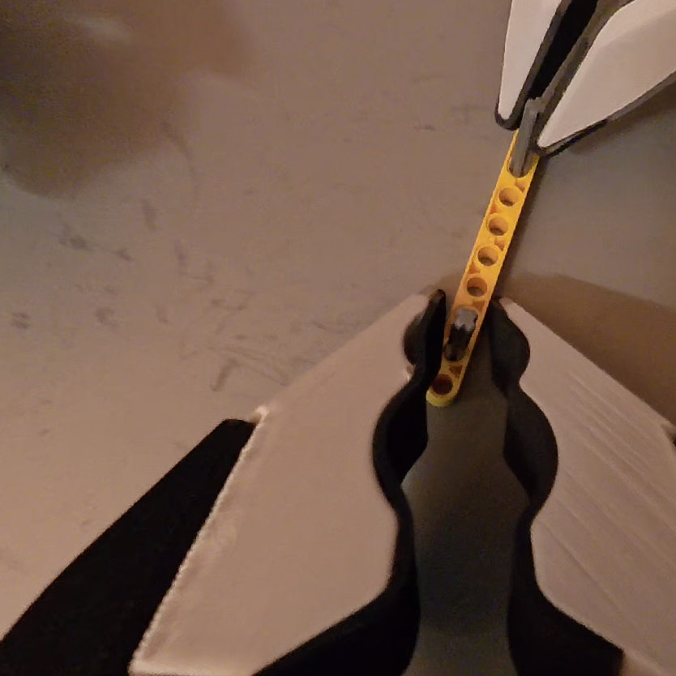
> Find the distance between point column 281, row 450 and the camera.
3.7 inches
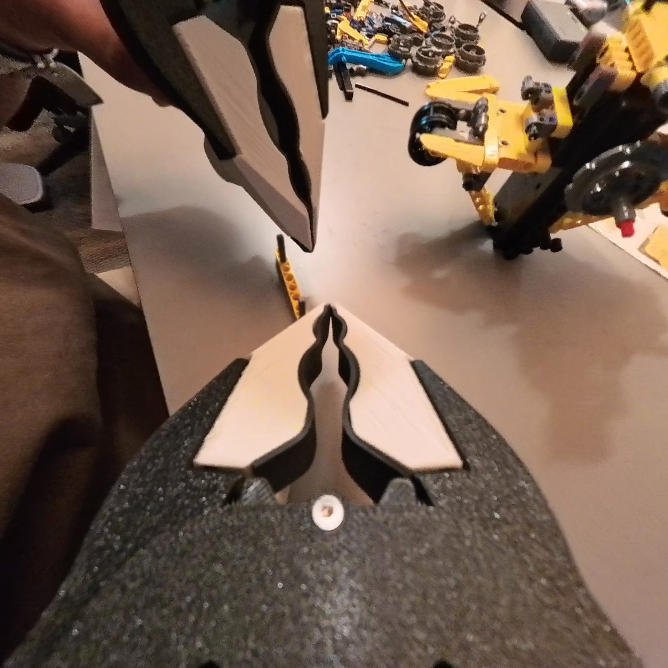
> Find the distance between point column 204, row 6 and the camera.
4.0 inches
